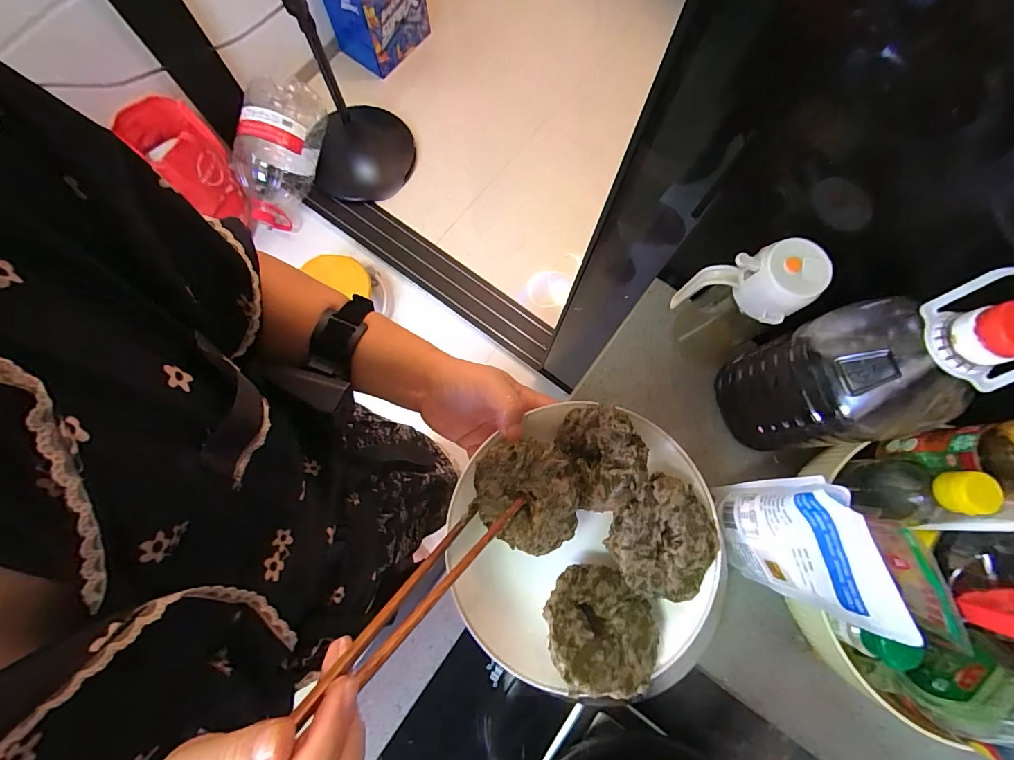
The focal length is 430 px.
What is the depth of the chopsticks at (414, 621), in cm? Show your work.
Edges: (476, 511), (290, 720)
Physical span ≈ 15.1 cm
Apparent span = √((476 − 290)² + (720 − 511)²) = 280 px
Depth = focal length × physical span ÷ apparent span = 430 × 15.1 ÷ 280 = 23.2 cm
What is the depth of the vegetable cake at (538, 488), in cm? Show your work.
Edges: (525, 438), (525, 554)
Physical span ≈ 8.4 cm
Apparent span = 554 − 438 = 116 px
Depth = focal length × physical span ÷ apparent span = 430 × 8.4 ÷ 116 = 31.1 cm
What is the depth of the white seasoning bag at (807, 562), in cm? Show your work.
Edges: (715, 490), (923, 644)
Physical span ≈ 23.5 cm
Apparent span = √((923 − 715)² + (644 − 490)²) = 259 px
Depth = focal length × physical span ÷ apparent span = 430 × 23.5 ÷ 259 = 39.0 cm
